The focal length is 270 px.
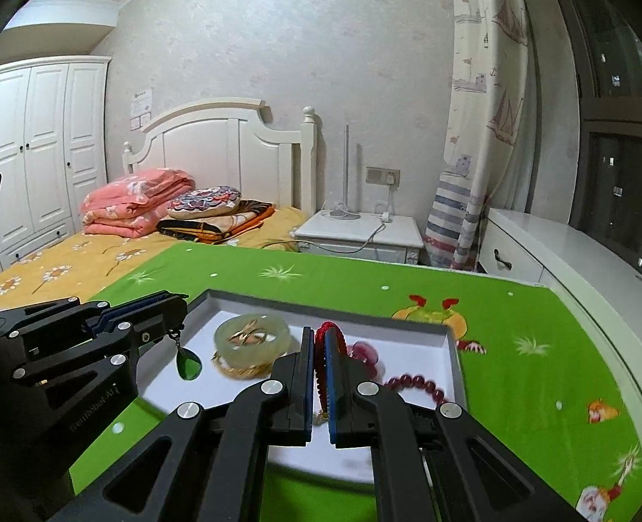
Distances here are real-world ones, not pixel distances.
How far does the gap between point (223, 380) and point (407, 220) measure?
120.4cm

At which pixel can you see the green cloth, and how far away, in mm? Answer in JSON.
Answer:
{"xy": [530, 331], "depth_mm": 266}

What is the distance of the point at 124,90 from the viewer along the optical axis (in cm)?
137.5

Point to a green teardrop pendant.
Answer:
[188,367]

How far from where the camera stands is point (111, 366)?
6.9cm

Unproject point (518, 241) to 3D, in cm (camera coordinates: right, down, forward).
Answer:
(49.4, -5.4, 52.6)

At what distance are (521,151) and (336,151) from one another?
0.895m

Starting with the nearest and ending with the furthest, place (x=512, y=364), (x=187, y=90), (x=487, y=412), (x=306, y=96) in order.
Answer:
(x=487, y=412), (x=512, y=364), (x=306, y=96), (x=187, y=90)

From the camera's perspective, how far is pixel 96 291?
64.4 centimetres

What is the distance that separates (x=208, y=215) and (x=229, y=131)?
0.598 metres

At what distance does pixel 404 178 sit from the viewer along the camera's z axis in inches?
49.78

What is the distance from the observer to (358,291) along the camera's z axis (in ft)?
1.206

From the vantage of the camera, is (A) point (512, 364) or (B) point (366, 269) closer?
(A) point (512, 364)

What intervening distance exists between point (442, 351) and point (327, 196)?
123.3cm

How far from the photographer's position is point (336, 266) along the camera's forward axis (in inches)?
17.30

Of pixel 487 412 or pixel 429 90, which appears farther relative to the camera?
pixel 429 90

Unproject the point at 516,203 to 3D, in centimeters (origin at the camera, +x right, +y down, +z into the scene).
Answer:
(68.1, -20.9, 72.4)

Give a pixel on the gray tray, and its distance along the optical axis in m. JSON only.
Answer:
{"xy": [453, 344], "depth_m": 0.223}

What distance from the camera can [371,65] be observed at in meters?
1.063

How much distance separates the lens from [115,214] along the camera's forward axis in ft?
3.593
